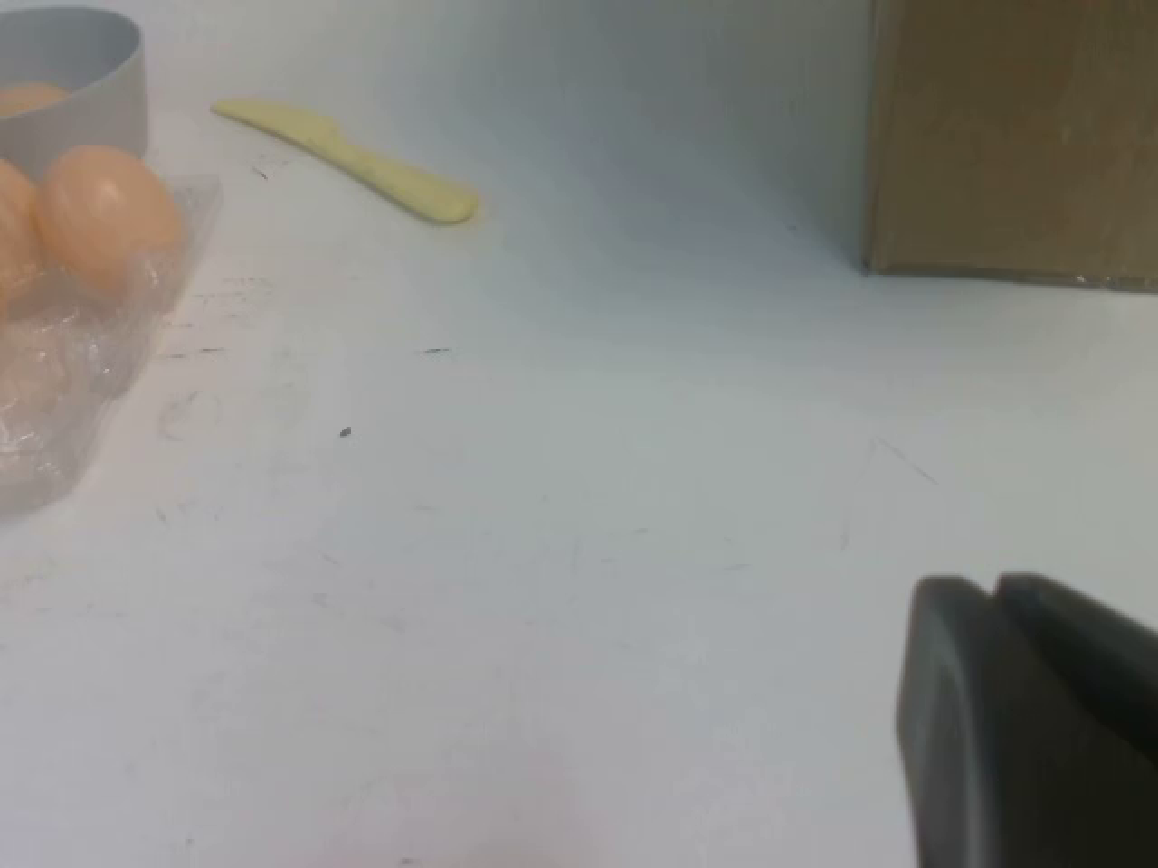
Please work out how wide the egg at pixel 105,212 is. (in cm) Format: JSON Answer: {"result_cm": 4.7}
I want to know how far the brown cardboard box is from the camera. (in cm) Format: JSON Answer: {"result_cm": 33.6}
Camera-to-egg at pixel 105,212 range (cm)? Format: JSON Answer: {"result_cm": 37.6}
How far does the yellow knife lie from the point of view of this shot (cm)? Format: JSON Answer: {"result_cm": 43.4}
